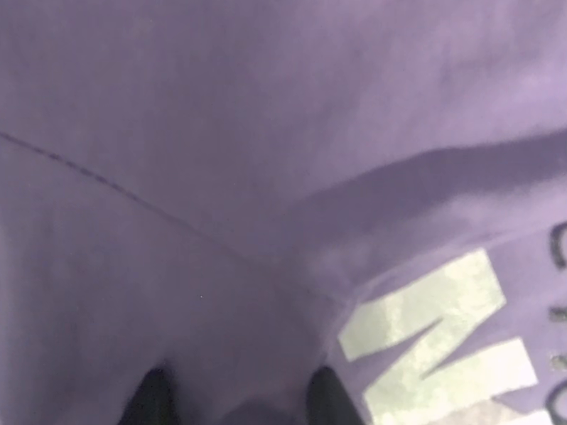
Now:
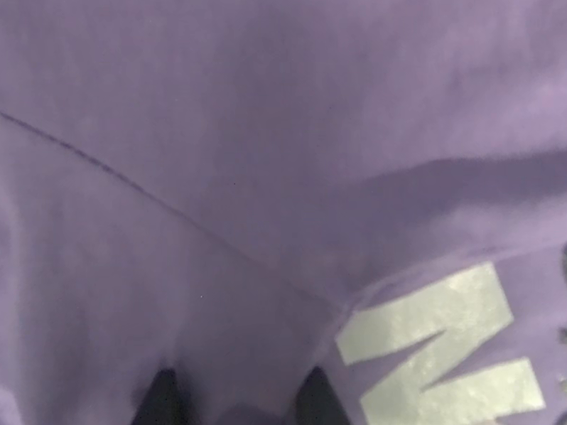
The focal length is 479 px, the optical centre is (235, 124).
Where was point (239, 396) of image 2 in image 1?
moved
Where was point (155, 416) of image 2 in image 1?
on the gripper
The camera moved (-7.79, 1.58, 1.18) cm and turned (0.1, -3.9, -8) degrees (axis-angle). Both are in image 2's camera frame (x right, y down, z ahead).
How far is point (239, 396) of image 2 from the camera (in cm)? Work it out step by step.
Match in image 1: it moved, so can't triangulate
Depth by eye ≈ 9.1 cm
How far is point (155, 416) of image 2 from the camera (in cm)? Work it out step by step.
Match in image 1: it moves with the camera, so can't triangulate
Depth by eye ≈ 7.9 cm
